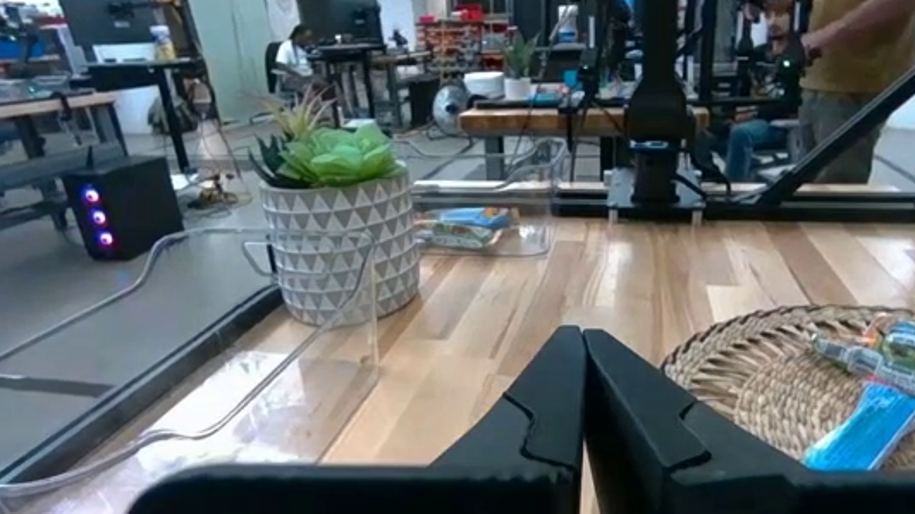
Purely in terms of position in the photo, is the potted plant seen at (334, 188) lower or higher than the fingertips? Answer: Higher
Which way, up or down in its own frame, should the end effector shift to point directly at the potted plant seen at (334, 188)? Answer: down
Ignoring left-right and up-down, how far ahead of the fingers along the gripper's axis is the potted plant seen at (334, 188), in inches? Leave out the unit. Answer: 13.9
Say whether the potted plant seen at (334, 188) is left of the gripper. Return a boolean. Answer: True
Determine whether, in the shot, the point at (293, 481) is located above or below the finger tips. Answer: Below
